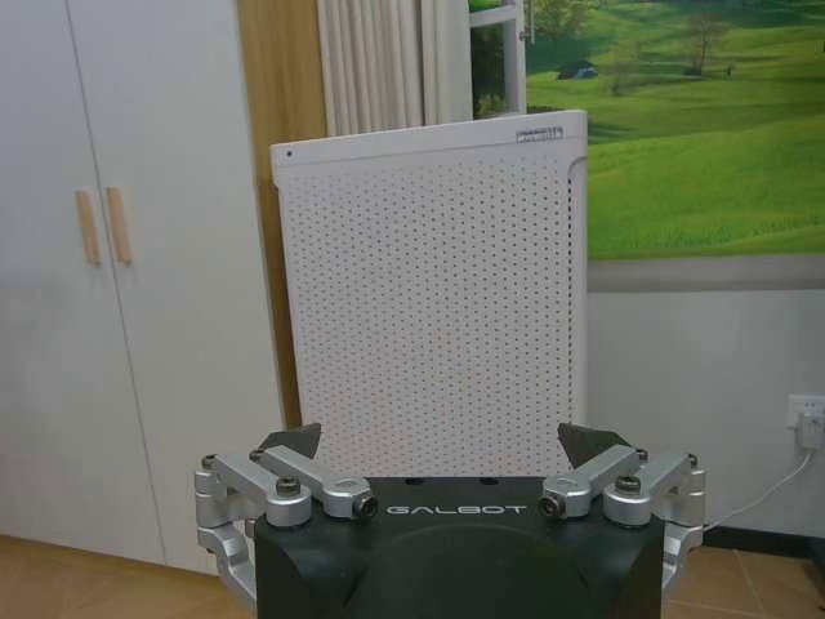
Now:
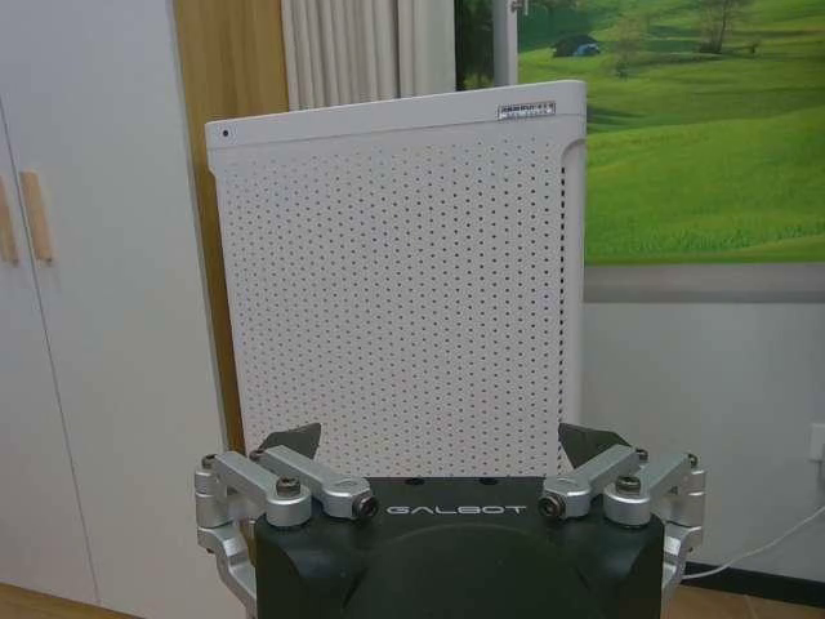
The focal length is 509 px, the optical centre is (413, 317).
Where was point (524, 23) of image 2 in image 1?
[530, 50]
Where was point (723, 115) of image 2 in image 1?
[705, 128]
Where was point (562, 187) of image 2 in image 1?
[569, 195]
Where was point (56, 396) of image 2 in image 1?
[131, 380]
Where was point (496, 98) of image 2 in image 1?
[514, 124]
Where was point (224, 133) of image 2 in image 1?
[288, 154]
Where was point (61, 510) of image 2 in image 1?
[133, 480]
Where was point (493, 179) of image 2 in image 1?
[512, 190]
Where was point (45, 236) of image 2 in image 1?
[125, 242]
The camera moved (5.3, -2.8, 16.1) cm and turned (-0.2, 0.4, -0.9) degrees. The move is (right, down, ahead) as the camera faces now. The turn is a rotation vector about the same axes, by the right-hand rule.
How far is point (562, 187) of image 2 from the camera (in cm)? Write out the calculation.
In image 1: (569, 195)
Lens distortion: small
Corrected for the turn = (569, 195) rotated by (0.2, -0.4, 0.9) degrees = (567, 196)
Parallax in y = 196 - 187 = 9 px, too small to triangulate
Estimated depth: about 64.2 cm
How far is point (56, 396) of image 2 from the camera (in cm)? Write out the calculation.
In image 1: (131, 380)
Lens distortion: small
Corrected for the turn = (131, 380) rotated by (0.2, -0.4, 0.9) degrees = (126, 374)
Parallax in x = 126 - 56 = 70 px
Pixels from centre = 126 - 413 = -287 px
Depth = (focal length * move right - pixels from centre * move ahead) / parallax = (509 * 5.3 - (-287) * 16.1) / 70 = (2697.7 - (-4620.7)) / 70 = 7318.4 / 70 = 104.5 cm
